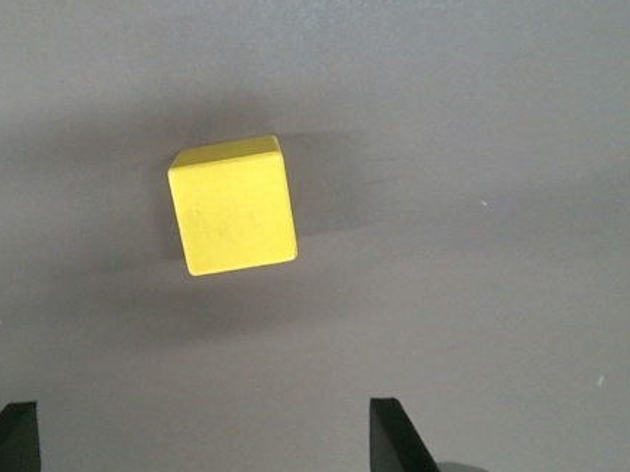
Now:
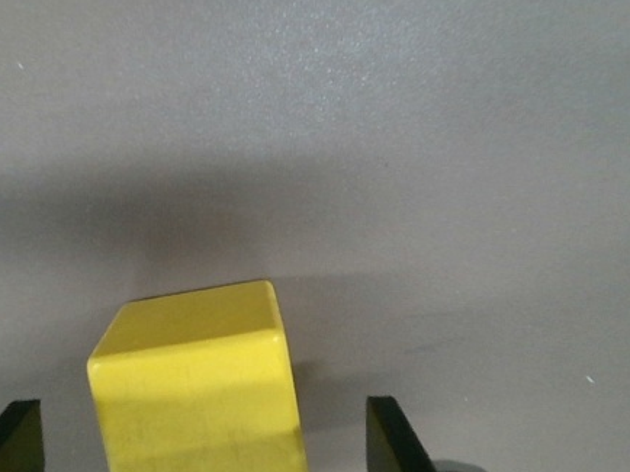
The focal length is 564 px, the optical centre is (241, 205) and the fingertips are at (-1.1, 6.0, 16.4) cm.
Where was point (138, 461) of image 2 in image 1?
[197, 228]
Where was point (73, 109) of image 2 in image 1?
[147, 21]
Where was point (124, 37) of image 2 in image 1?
out of view
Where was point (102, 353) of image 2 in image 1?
[176, 166]
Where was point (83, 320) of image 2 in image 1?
[155, 160]
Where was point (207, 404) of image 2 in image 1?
[237, 196]
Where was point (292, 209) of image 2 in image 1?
[290, 88]
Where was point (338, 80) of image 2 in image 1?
[322, 1]
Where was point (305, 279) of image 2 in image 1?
[298, 135]
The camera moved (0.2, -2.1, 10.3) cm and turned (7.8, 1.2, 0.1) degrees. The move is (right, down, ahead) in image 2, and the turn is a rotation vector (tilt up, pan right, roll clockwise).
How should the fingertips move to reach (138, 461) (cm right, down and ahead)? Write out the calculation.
In image 1: (197, 228)
Lens distortion: small
With the camera's turn undone = (197, 228) rotated by (-7.8, -1.2, -0.1) degrees = (184, 306)
Shift in y = 306 − 461 = -155 px
Pixels from centre = 306 − 205 = 101 px
Depth = (focal length × move down − pixels from centre × move ahead) ÷ shift = (564 × (-2.1) − 101 × 10.3) ÷ (-155) = (-1184.4 − 1040.3) ÷ (-155) = -2224.7 ÷ (-155) = 14.4 cm
Right of the camera = (x − centre x) × depth ÷ focal length = (138 − 241) × 14.4 ÷ 564 = -2.6 cm
Down from the camera = (y − centre y) × depth ÷ focal length = (461 − 205) × 14.4 ÷ 564 = 6.5 cm
From the fingertips = (right, down, depth) − fingertips = (-2.6, 6.5, 14.4) − (-1.1, 6.0, 16.4) = (-1.5, 0.5, -2.0) cm
Would the fingertips close on that exact spot? yes
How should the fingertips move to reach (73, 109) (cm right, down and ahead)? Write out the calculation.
In image 1: (147, 21)
Lens distortion: small
With the camera's turn undone = (147, 21) rotated by (-7.8, -1.2, -0.1) degrees = (138, 102)
Shift in x = 138 − 73 = 65 px
Pixels from centre = 138 − 241 = -103 px
Depth = (focal length × move right − pixels from centre × move ahead) ÷ shift = (564 × 0.2 − (-103) × 10.3) ÷ 65 = (112.8 − (-1060.9)) ÷ 65 = 1173.7 ÷ 65 = 18.1 cm
Right of the camera = (x − centre x) × depth ÷ focal length = (73 − 241) × 18.1 ÷ 564 = -5.4 cm
Down from the camera = (y − centre y) × depth ÷ focal length = (109 − 205) × 18.1 ÷ 564 = -3.1 cm
From the fingertips = (right, down, depth) − fingertips = (-5.4, -3.1, 18.1) − (-1.1, 6.0, 16.4) = (-4.3, -9.1, 1.7) cm
Would the fingertips close on that exact spot? no
